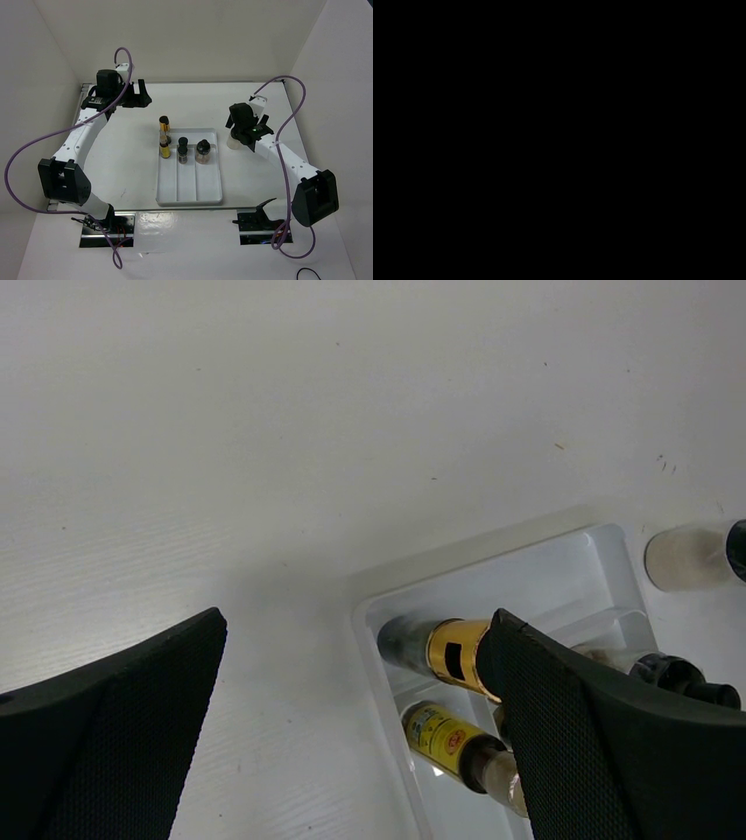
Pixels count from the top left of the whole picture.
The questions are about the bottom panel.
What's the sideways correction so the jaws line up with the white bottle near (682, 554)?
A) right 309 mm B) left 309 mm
A) right 309 mm
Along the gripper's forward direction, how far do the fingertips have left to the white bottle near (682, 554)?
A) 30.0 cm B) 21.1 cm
B) 21.1 cm
